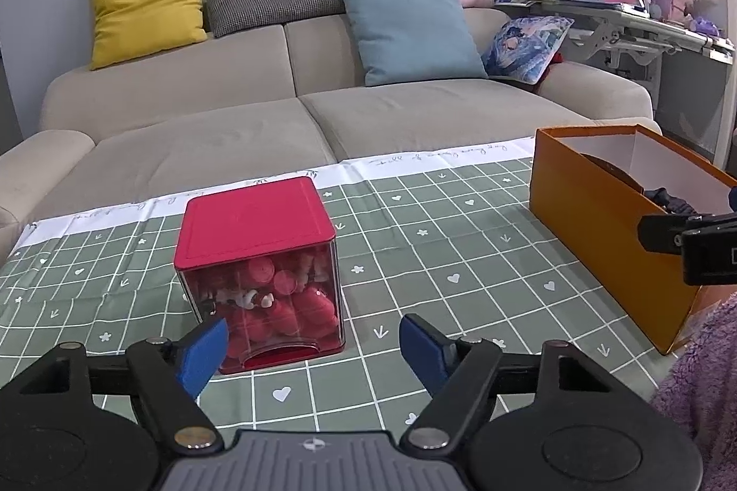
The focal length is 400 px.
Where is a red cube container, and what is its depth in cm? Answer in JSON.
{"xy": [256, 259], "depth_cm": 28.0}
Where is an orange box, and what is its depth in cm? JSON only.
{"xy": [584, 205], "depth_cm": 35.6}
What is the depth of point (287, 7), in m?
1.27
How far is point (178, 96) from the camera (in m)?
1.27
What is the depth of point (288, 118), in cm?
100.3
